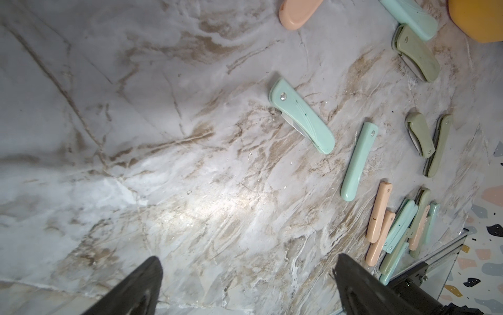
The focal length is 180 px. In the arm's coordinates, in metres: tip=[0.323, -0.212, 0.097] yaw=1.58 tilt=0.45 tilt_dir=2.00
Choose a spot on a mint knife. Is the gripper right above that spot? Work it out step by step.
Mint knife: at (302, 115)
Where the gripper would land: (213, 195)
Offset right in the image ≈ 0.088 m
Offset up in the image ≈ 0.068 m
Image right, in the arm's axes = (cos(yaw), sin(yaw)) = (cos(1.58), sin(1.58)) = (-0.009, 1.000)
Image up, in the arm's axes = (-sin(yaw), cos(yaw)) = (-1.000, -0.009)
Move = offset right * image right + offset up * image up = 0.088 * (-0.009, 1.000) + 0.068 * (-1.000, -0.009) = (-0.069, 0.087) m
New position = tip + move = (0.323, -0.212) + (-0.069, 0.087) = (0.254, -0.125) m
Distance to move = sqrt((-0.069)^2 + 0.087^2) = 0.111 m
Lined up (within 0.02 m)? 0.111 >= 0.02, so no
